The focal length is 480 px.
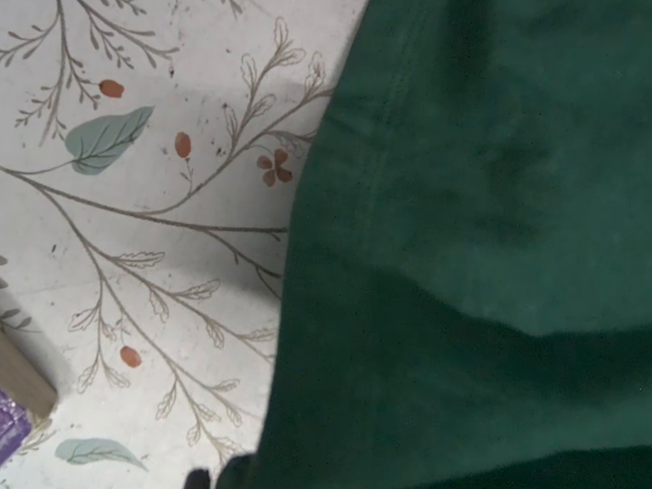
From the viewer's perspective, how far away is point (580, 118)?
17.6cm

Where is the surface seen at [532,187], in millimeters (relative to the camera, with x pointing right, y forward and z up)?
(63, 173, 18)

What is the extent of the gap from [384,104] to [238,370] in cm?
10.0

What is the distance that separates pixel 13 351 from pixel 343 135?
0.436 feet

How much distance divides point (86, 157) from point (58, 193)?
15 mm

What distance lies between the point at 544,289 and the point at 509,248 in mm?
16

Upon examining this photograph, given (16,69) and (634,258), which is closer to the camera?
(16,69)

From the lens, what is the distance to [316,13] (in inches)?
6.55

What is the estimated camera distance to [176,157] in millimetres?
158

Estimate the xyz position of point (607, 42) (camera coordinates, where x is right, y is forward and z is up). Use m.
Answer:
(0.087, 0.177, 0.061)

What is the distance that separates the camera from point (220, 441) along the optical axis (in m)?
0.166

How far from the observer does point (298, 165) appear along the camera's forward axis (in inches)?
6.60

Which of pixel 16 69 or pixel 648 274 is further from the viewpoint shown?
pixel 648 274

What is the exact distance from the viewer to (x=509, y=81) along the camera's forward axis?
17.3cm

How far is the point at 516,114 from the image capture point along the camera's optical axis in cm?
17.4

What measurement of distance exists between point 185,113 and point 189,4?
0.035m

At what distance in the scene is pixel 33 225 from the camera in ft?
0.483

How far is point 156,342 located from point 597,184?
0.497 ft

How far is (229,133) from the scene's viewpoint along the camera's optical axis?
0.530ft

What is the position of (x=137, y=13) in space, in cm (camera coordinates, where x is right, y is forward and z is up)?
(-6.5, 15.2, 7.5)

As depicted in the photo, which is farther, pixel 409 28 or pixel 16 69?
pixel 409 28
